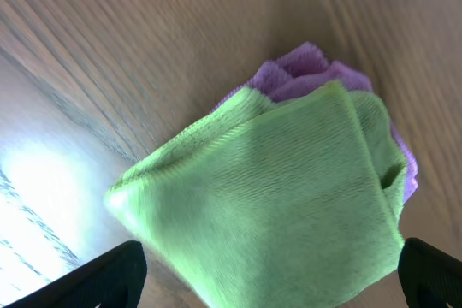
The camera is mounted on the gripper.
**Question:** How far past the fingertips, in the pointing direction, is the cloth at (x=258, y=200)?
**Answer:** 6.0 cm

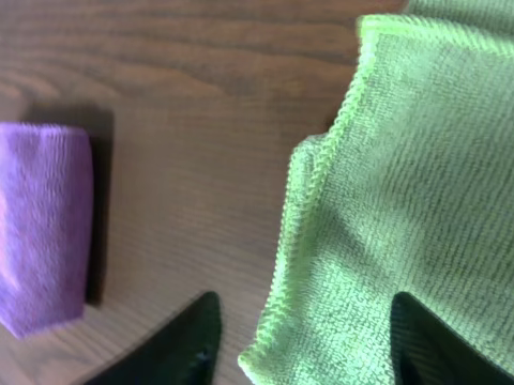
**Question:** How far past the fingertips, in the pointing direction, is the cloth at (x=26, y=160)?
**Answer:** 11.6 cm

